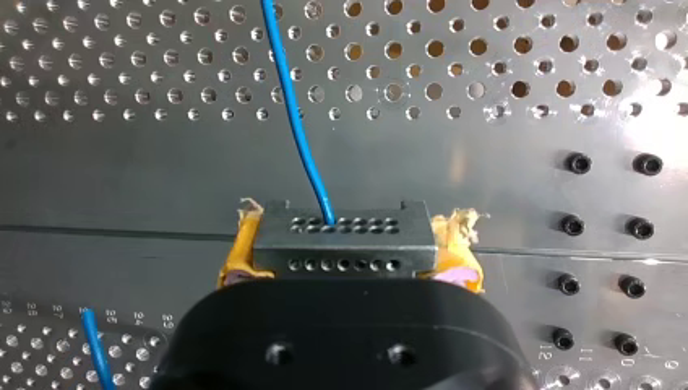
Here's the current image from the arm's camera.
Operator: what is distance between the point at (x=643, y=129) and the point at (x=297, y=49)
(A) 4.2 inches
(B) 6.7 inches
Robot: B
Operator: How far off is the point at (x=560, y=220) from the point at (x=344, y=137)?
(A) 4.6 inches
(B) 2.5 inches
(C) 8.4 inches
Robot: A
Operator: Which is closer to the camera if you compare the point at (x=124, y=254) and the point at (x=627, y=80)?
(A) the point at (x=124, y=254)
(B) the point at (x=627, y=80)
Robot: B
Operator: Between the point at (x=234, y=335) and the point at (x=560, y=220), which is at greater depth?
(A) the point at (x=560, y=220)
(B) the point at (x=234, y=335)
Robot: A
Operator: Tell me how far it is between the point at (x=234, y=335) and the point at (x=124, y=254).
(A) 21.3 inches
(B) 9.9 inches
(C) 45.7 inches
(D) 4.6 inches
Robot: B
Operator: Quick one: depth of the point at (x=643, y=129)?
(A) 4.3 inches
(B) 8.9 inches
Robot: B
